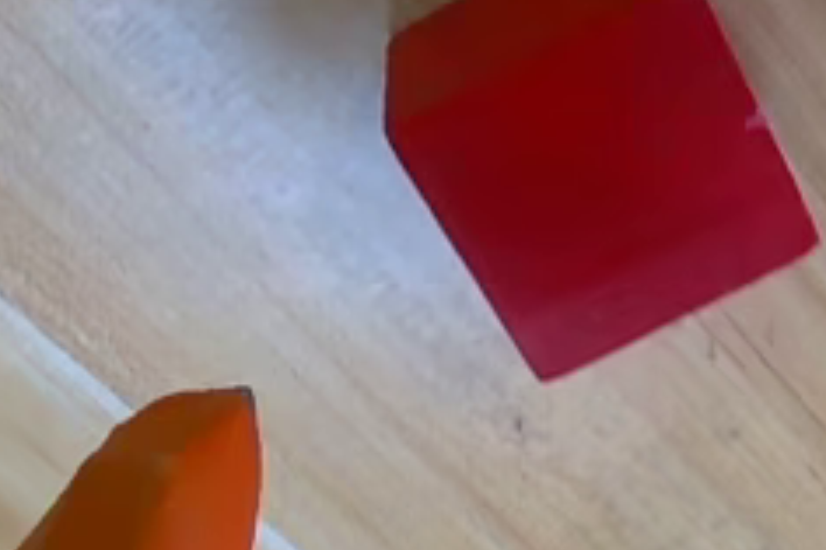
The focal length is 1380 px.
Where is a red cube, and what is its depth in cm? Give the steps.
Location: (582, 131)
Opposite edges: (442, 225), (736, 70)
Size in pixels = √((736 − 442)² + (225 − 70)²) = 332 px
True size ≈ 3.8 cm
Distance from the camera = focal length × true size ÷ size in pixels = 1380 × 3.8 ÷ 332 = 15.8 cm
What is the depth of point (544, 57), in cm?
15.5
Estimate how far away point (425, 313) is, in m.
0.215
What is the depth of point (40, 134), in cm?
19.5
